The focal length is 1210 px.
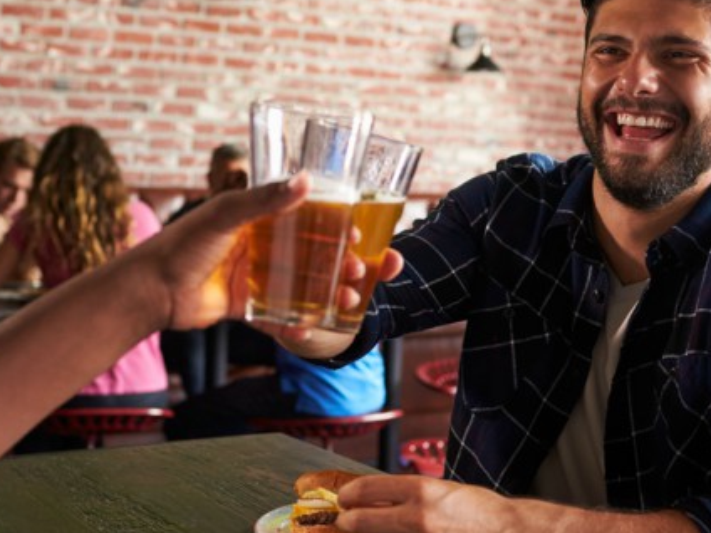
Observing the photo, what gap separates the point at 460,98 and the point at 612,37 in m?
4.43

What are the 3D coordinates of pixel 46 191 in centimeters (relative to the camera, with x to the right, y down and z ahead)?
(-81, -20, 313)

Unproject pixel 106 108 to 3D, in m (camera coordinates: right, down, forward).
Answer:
(-1.07, -0.68, 5.16)

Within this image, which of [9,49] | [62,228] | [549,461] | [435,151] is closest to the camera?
[549,461]

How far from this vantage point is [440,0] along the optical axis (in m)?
5.92

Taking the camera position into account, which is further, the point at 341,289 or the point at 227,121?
the point at 227,121

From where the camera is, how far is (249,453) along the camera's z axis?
5.45 ft

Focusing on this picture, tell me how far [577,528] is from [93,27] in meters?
4.34

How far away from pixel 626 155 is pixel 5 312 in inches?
76.9

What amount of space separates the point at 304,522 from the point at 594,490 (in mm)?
491

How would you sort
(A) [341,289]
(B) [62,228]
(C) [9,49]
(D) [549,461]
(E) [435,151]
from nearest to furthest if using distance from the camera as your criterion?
(A) [341,289] → (D) [549,461] → (B) [62,228] → (C) [9,49] → (E) [435,151]

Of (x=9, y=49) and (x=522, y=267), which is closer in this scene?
(x=522, y=267)

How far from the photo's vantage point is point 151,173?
5.28 metres

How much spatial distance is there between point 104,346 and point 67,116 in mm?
4334

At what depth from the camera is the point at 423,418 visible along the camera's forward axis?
438 centimetres

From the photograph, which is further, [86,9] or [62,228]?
[86,9]

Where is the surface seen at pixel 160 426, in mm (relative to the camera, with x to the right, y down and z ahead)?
(-639, 524, 3938)

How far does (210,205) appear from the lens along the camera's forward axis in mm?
943

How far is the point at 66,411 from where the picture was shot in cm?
293

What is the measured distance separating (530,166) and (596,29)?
228mm

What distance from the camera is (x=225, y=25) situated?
5380 millimetres

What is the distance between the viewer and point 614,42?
1.65m

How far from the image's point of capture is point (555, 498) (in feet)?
5.36
